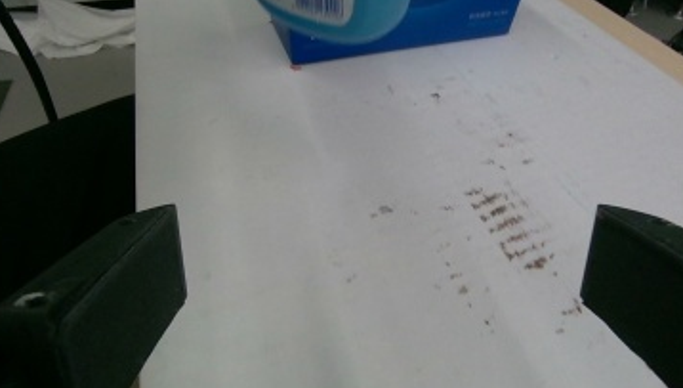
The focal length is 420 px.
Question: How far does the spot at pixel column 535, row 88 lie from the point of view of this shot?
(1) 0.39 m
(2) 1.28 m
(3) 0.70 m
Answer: 1

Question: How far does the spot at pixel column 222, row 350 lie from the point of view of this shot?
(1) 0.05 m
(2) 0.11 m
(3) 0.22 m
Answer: 3

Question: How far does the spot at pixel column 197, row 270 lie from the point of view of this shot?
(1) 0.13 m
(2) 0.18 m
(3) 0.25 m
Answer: 3

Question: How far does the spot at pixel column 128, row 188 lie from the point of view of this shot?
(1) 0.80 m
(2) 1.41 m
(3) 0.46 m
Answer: 3

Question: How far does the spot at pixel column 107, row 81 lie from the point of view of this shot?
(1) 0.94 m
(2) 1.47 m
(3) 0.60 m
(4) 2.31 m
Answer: 2

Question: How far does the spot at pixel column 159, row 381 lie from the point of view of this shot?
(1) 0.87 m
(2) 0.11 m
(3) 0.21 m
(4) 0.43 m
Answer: 3

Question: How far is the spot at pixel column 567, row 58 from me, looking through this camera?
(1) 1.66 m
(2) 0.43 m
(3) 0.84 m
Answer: 2

